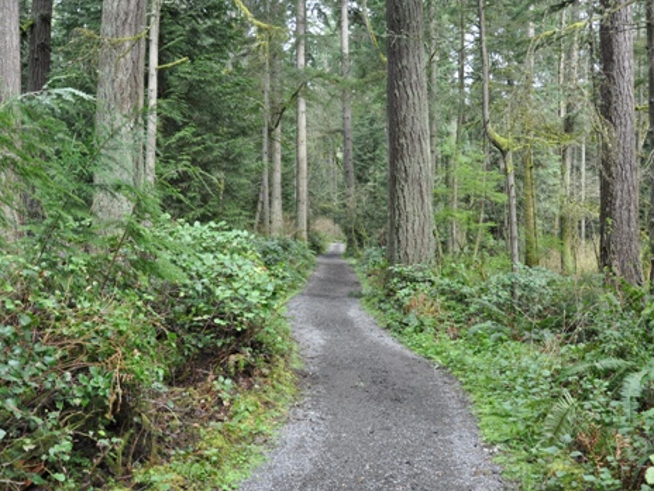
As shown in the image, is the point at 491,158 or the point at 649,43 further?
the point at 491,158

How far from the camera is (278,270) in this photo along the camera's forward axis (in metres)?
5.92

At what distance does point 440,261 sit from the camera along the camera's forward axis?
11.1 meters

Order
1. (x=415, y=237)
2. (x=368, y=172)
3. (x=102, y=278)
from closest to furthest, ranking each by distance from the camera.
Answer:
(x=102, y=278) < (x=415, y=237) < (x=368, y=172)

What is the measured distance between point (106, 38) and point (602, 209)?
347 inches

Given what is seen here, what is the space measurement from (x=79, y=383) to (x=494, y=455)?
3125 mm

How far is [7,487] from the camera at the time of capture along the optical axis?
2.64m

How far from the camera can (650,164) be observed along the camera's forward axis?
7362 millimetres

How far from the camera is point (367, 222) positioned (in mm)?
23885

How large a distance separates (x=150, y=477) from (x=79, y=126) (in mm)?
2552

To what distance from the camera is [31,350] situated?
3059mm

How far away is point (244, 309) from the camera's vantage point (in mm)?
5109

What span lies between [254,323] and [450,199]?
1364 cm

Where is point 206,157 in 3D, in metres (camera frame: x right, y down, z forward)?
(-3.21, -2.37, 13.32)

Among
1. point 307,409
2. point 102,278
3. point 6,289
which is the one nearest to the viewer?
point 6,289

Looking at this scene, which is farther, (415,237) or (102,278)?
(415,237)

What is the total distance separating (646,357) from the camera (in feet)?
13.5

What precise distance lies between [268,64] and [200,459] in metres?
14.1

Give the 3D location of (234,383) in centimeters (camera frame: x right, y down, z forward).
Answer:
(-90, 135, 494)

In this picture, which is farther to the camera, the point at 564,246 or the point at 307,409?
the point at 564,246

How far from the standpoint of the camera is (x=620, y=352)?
15.5 ft

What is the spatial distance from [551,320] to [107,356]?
19.5 feet

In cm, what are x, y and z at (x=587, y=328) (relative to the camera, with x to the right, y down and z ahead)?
(327, 104, 599)
